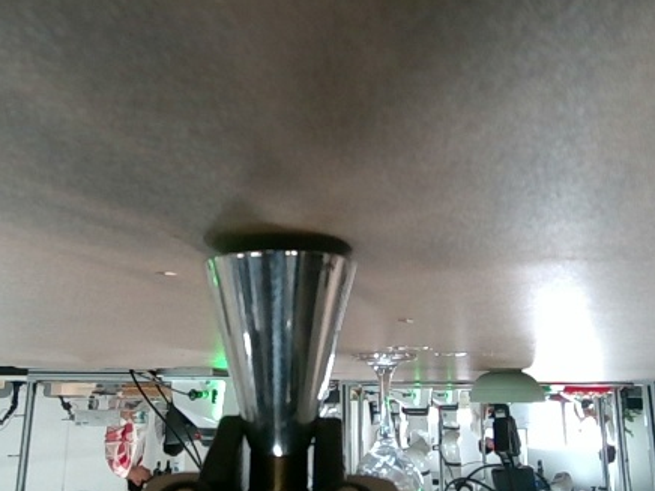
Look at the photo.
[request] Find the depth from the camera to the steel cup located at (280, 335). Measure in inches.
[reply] around 5 in
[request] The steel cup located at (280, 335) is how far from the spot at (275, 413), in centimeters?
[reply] around 2 cm
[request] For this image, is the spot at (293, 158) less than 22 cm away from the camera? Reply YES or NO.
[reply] YES
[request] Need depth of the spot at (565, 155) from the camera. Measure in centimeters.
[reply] around 9 cm
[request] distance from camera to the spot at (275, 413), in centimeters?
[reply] around 14 cm
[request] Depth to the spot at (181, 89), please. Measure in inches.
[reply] around 3 in
